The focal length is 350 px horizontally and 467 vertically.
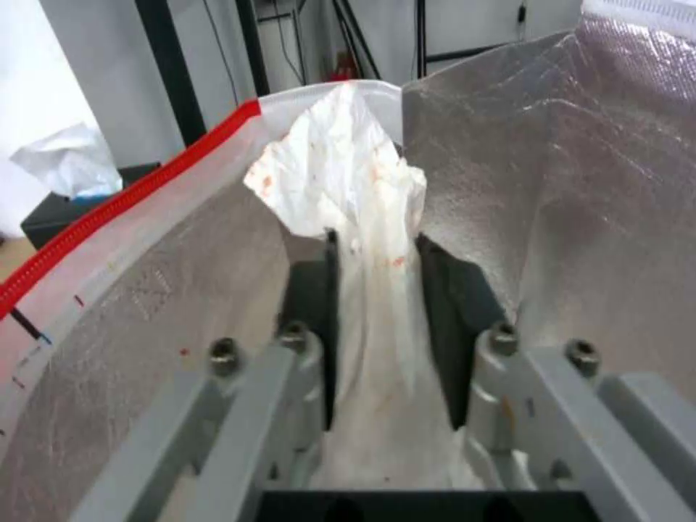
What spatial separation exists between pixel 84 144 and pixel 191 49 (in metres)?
0.514

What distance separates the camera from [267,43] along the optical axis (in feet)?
5.413

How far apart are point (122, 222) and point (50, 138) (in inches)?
22.05

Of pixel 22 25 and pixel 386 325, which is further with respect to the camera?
pixel 22 25

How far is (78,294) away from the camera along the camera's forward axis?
0.570 ft

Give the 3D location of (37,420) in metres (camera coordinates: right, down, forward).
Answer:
(-0.142, 0.054, 0.161)

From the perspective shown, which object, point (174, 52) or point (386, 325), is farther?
point (174, 52)

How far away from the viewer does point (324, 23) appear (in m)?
2.457

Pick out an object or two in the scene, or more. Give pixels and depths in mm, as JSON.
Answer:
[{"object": "crumpled white napkin", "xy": [348, 181], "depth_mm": 129}]

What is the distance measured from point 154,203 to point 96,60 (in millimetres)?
625

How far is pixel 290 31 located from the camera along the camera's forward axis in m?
1.705

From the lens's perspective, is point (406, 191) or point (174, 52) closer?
point (406, 191)

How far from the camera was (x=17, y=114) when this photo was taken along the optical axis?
2.072 ft

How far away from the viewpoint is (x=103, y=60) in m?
0.649

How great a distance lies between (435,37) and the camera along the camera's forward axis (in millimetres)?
2578

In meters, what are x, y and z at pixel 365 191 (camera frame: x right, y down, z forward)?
(0.006, -0.019, 0.127)

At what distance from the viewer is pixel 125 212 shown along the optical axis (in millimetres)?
176

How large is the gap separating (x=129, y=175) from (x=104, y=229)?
0.574 meters
